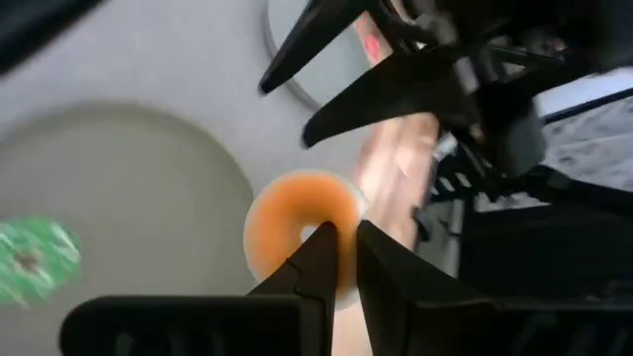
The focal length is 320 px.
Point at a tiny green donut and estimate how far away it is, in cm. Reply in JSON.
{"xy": [41, 257], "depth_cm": 18.4}
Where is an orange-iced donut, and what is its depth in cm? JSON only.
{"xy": [309, 198], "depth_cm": 11.0}
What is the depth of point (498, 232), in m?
2.09
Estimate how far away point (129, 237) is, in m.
0.23
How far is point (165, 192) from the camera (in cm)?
25.7
